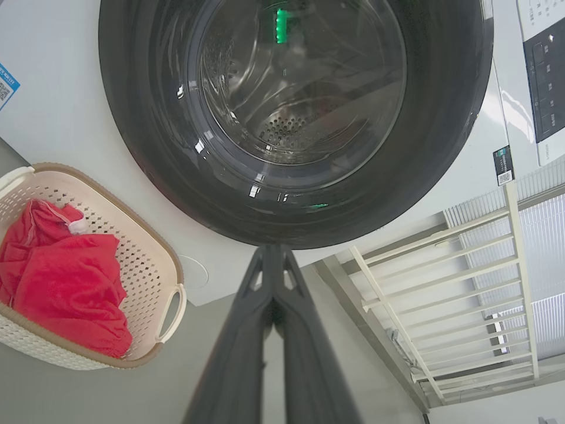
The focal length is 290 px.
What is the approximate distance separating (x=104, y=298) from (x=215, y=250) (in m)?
0.20

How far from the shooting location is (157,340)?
41.8 centimetres

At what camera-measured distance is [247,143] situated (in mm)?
468

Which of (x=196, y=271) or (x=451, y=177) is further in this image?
(x=196, y=271)

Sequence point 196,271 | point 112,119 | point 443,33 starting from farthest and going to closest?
point 196,271 → point 112,119 → point 443,33

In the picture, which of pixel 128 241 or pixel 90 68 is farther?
pixel 128 241

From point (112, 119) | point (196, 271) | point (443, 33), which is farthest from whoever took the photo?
point (196, 271)

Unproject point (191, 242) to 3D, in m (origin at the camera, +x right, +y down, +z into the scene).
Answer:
(-0.172, 0.059, 0.544)

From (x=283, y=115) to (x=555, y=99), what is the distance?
375 mm

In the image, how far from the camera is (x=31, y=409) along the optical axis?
349 mm

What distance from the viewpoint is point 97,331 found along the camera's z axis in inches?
14.70

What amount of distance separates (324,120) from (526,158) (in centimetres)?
30.8

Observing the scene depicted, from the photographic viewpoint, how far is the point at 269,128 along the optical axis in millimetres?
454

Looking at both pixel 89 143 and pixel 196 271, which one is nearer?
pixel 89 143

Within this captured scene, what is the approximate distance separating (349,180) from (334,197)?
34 mm

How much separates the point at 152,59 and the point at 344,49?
0.25 m

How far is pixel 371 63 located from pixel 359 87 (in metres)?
0.03

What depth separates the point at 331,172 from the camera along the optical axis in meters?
0.46

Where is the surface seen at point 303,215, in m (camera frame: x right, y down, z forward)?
(0.034, 0.006, 0.459)

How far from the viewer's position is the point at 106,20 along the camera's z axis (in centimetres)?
31.3

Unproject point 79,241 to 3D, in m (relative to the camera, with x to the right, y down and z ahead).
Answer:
(-0.292, 0.043, 0.400)

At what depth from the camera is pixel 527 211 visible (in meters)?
1.31

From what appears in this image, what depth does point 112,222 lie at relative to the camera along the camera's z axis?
46.7 cm
